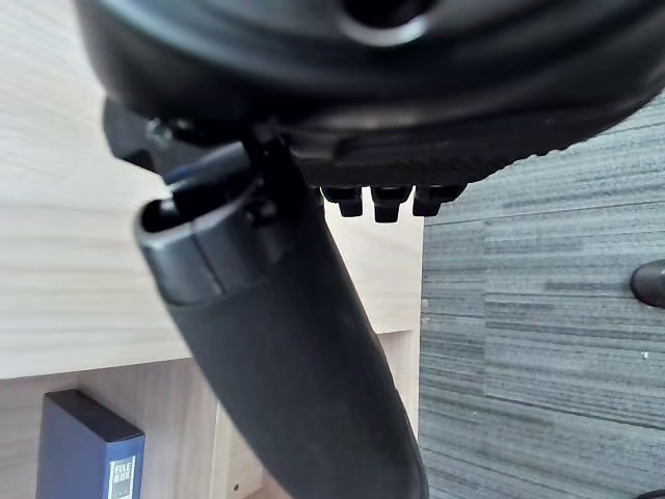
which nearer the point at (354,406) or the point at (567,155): The point at (354,406)
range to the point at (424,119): 4.9 cm
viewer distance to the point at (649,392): 43.7 cm
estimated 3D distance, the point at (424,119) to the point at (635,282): 59.1 cm
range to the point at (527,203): 55.5 cm
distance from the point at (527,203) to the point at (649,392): 32.9 cm
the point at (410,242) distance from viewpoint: 57.3 cm
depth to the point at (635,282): 45.7 cm
